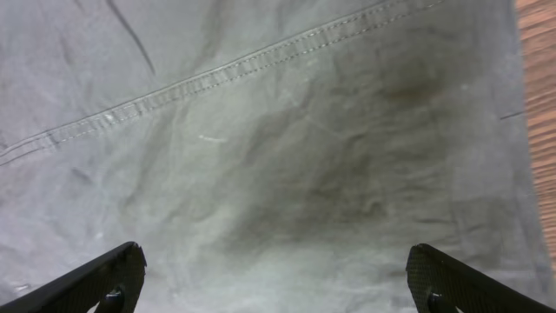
Q1. What is the fingertip distance to the grey cloth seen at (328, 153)?
A. 4.8 cm
B. 18.5 cm
C. 36.1 cm
D. 9.5 cm
A1. D. 9.5 cm

